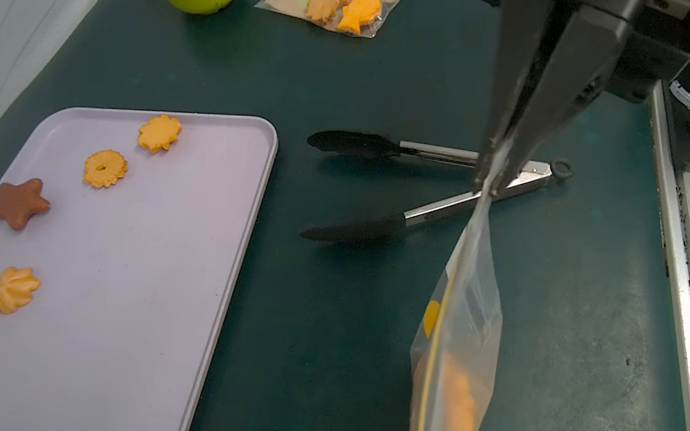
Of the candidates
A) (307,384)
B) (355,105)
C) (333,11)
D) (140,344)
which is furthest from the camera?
(333,11)

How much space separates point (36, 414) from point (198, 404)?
124mm

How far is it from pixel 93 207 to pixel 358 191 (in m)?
0.259

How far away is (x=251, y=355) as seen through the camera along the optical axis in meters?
0.345

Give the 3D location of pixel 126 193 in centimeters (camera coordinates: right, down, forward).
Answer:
(-20.9, -1.8, 45.9)

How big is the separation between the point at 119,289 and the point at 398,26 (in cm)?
39.9

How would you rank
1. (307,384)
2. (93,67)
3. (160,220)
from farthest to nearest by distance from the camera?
(93,67) → (160,220) → (307,384)

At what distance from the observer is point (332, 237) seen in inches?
14.34

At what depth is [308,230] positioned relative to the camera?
14.22 inches

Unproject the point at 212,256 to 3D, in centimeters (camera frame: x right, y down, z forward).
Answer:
(-11.4, 3.6, 40.0)

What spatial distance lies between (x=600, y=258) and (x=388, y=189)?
19.9cm

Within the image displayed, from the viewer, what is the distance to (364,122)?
45.2 cm

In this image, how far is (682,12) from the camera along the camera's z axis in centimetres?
14.4

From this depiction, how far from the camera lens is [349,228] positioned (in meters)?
0.356

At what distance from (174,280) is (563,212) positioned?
13.82 inches

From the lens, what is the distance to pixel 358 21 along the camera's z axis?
52.2 centimetres

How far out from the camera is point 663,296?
297 mm

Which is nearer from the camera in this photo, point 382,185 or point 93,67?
point 382,185

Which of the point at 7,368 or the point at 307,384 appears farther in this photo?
the point at 7,368

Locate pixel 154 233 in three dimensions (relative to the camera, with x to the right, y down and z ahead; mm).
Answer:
(-171, 18, 426)

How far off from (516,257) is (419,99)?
0.656 ft

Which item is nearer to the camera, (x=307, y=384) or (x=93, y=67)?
(x=307, y=384)

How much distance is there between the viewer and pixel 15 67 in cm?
58.9
